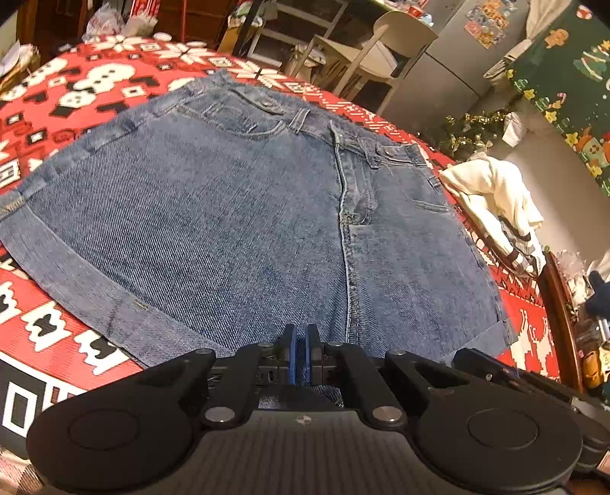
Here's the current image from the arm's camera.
Estimate depth: the spot at pixel (464, 175). No need to be exact. Write numbers in words. three hundred ninety-four millimetres
Is it the case that the spot at pixel (281, 94) is closer to the camera than the spot at pixel (341, 229)? nope
What's the range from the camera to the spot at pixel (512, 455)? No need to be exact. Write numbers in words. thirty-six millimetres
quick q: the spot at pixel (342, 195) farther from cam than the spot at pixel (534, 199)? nope
Range to the spot at pixel (76, 348)? No need to be exact. Write numbers in words. one hundred eighteen millimetres
How much is the distance from the spot at pixel (281, 94) to the spot at pixel (534, 199)? No need to be exact. Write numbers in words. one thousand three hundred eighty-eight millimetres
